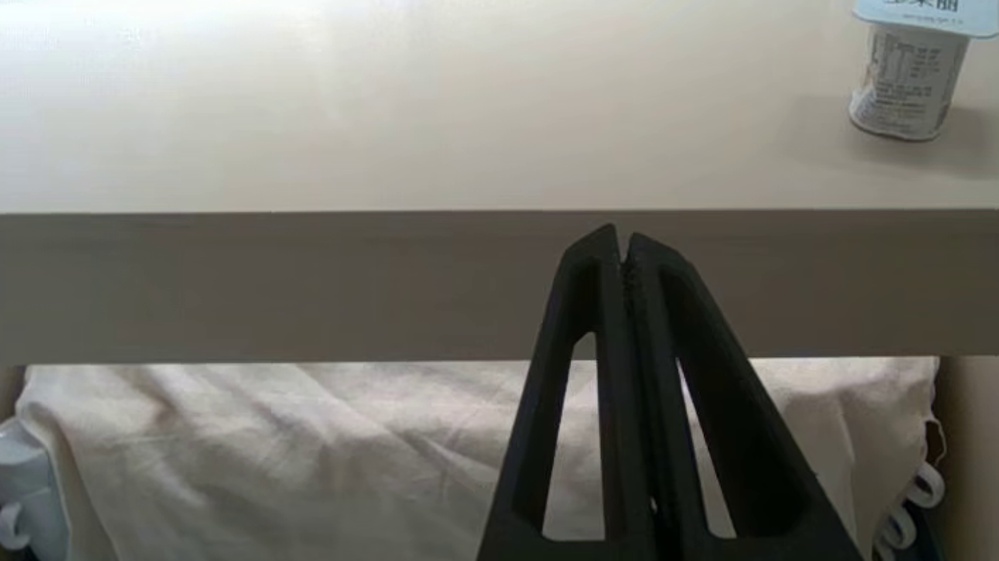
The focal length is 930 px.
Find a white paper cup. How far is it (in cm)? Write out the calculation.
Position in the image: (916, 54)
Endpoints: (890, 136), (922, 28)
Size in the image = sqrt((922 - 890)^2 + (136 - 28)^2) = 113 px
Real size ≈ 5.3 cm
Depth = focal length * real size / size in the image = 930 * 5.3 / 113 = 43.6 cm
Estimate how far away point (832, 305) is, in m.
0.44
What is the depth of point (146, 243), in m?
0.41
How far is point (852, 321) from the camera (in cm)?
45.0
